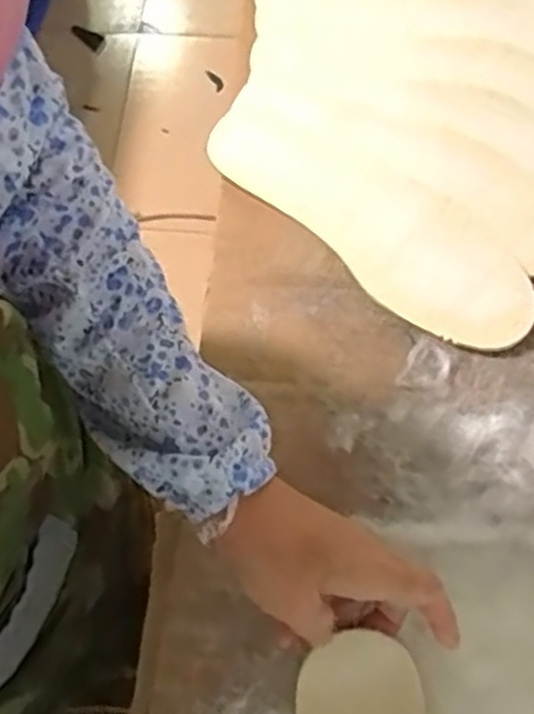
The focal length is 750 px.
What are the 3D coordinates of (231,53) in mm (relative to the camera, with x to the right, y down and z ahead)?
(-79, -628, 1551)

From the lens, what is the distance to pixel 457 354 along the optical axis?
517 mm

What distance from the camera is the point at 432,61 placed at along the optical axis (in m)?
0.608

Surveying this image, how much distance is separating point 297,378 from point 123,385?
7.03 inches

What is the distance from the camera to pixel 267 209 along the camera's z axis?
1.863 ft

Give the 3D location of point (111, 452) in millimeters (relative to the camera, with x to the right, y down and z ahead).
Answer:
(-78, 47, 367)

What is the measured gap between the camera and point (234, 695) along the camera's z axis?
15.82 inches

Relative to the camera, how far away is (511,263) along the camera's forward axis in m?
0.534

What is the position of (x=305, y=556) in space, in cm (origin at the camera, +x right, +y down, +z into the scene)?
(1.7, 9.4, 35.5)

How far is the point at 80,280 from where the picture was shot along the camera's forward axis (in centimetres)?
34.6

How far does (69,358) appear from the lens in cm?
36.6

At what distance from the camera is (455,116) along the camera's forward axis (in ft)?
1.906

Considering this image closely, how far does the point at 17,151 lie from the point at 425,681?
332mm

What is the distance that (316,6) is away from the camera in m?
0.630
